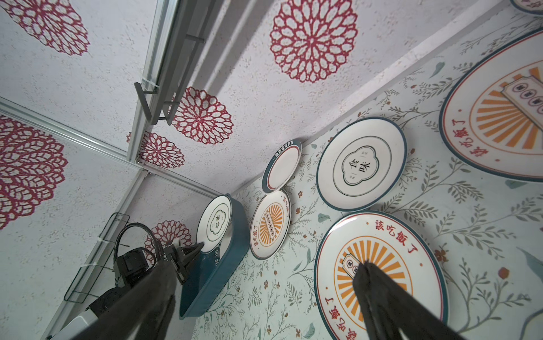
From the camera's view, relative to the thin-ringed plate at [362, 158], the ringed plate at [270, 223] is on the left.
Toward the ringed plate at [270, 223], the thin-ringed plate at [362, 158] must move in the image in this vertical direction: down.
